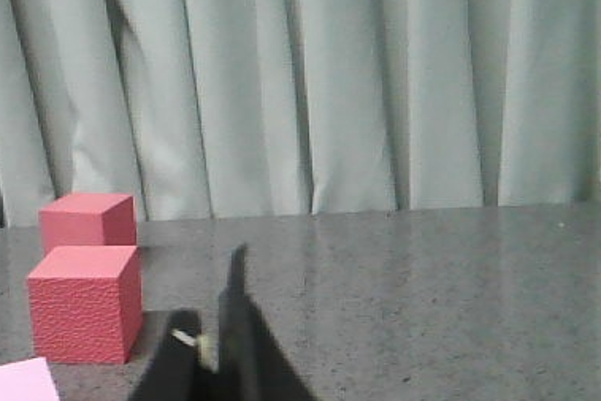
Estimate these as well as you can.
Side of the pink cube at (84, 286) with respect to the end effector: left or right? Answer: left
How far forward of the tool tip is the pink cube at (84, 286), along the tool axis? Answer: 33.6 cm
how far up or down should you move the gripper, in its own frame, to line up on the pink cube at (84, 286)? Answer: down 18.2 cm
